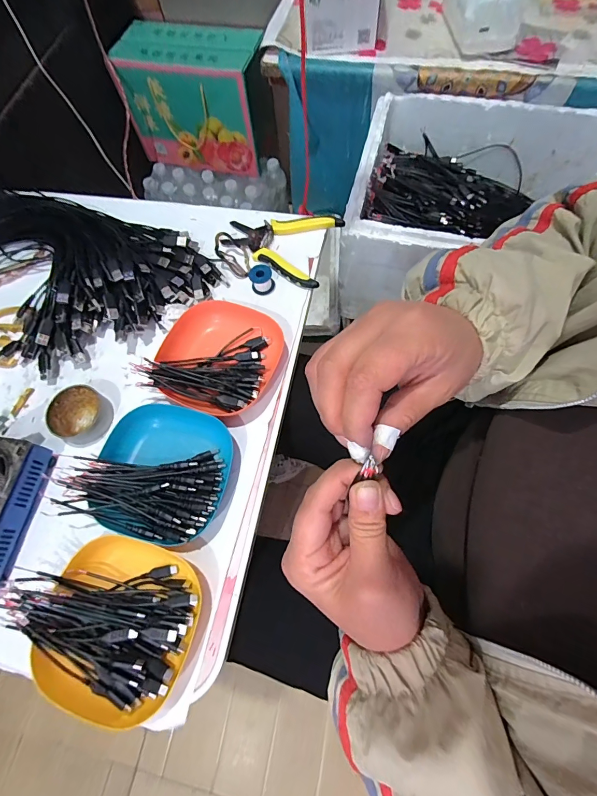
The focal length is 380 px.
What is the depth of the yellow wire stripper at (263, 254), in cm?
52.2
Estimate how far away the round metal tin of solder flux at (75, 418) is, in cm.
44.1
